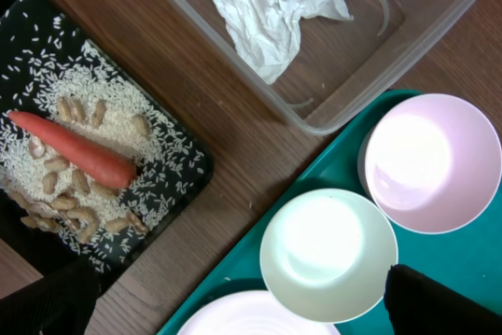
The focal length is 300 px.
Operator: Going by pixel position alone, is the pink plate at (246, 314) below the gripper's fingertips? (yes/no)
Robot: Yes.
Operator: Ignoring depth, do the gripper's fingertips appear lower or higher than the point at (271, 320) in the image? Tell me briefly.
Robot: The gripper's fingertips are higher in the image.
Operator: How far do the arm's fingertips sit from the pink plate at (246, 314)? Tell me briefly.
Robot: 239 mm away.
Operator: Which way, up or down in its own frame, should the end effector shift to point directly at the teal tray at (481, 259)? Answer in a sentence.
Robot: For pointing at the teal tray at (481, 259), the required vertical shift in gripper coordinates is down.
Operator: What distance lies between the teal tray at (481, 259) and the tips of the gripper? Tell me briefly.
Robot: 330 mm.
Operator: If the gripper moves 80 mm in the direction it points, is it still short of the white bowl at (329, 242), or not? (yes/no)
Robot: yes
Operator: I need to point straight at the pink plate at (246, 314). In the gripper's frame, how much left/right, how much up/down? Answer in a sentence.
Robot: The alignment correction needed for the pink plate at (246, 314) in gripper coordinates is 5 mm right and 194 mm down.
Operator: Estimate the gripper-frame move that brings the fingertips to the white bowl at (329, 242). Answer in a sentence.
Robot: It's 85 mm right, 123 mm down and 164 mm forward in the gripper's frame.
